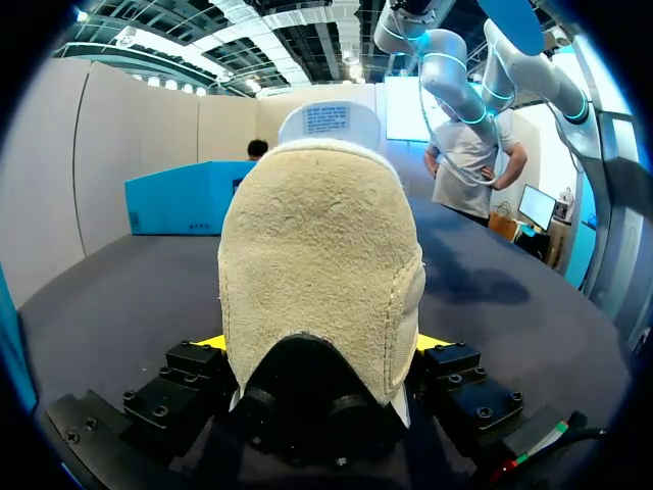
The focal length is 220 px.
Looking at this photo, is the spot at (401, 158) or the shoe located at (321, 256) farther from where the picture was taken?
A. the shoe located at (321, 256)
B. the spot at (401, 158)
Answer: B
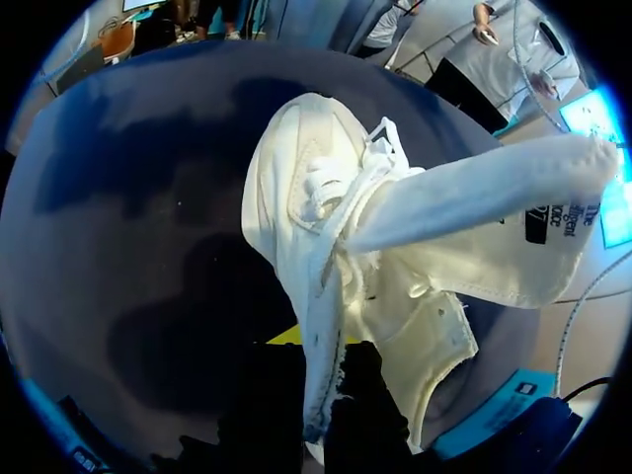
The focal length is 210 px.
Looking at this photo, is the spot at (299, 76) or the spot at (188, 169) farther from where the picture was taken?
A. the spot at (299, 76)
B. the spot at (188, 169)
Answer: A
